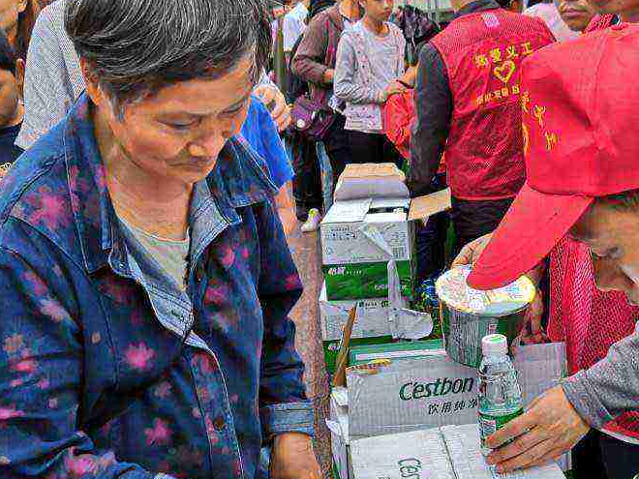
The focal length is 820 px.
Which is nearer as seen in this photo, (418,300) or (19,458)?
(19,458)

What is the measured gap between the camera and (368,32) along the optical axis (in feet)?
20.8

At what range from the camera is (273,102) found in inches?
128

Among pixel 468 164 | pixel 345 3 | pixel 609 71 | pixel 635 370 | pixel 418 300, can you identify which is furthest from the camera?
pixel 345 3

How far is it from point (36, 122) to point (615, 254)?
1.96 m

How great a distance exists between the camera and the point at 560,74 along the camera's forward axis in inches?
42.3

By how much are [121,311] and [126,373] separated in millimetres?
106

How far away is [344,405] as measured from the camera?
2655 mm

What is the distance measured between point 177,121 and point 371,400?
110 cm

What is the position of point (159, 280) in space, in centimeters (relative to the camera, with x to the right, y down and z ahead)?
(-27, 7, 146)

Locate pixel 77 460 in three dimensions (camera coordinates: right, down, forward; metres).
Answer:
(-0.38, 0.36, 1.36)

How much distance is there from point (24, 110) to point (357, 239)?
1174 mm

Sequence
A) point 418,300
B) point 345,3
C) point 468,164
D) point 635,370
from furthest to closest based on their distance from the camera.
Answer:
1. point 345,3
2. point 468,164
3. point 418,300
4. point 635,370

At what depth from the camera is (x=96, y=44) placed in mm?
1324

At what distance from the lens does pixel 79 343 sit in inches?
55.5

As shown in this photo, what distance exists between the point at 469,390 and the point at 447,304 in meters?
0.25

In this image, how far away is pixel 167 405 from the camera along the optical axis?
1.48 m

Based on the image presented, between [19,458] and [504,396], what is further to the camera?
[504,396]

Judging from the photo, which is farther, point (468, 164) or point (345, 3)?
point (345, 3)

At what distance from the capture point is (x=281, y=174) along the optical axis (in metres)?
3.03

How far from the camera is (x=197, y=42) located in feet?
4.30

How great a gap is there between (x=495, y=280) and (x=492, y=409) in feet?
2.51

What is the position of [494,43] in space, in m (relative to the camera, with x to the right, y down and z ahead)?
(0.81, -0.90, 3.72)
